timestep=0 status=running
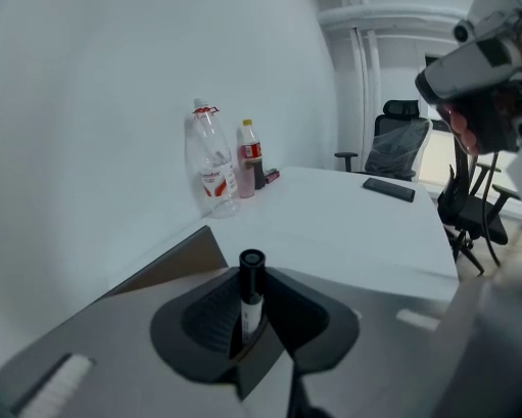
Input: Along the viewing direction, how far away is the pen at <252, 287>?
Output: ~101 mm.
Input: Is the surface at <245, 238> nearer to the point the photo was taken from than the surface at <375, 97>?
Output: Yes.
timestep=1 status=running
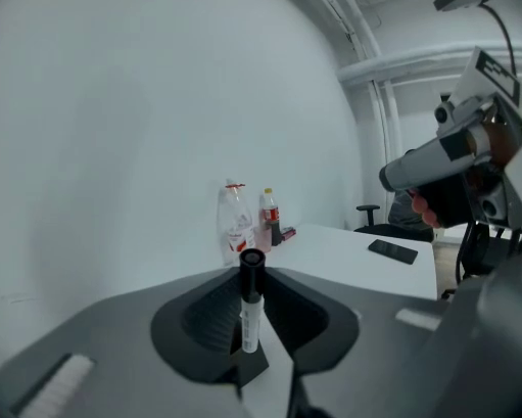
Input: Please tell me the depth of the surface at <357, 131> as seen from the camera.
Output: ~1435 mm.
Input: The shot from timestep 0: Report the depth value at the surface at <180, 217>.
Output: ~347 mm.
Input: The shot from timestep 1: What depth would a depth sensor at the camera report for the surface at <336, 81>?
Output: ~1091 mm.
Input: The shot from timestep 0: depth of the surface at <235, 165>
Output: ~467 mm.
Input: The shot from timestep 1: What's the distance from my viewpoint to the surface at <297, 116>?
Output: ~682 mm.
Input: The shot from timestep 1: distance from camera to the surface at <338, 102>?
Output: ~1083 mm.
